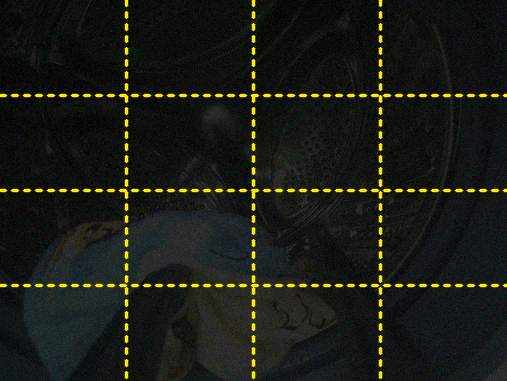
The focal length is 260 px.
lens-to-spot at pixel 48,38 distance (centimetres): 30
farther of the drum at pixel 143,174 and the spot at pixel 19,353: drum at pixel 143,174
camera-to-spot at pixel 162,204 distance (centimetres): 43
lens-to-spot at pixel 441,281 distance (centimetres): 15
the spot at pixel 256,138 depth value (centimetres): 41
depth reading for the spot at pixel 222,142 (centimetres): 41
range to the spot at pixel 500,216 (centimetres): 12
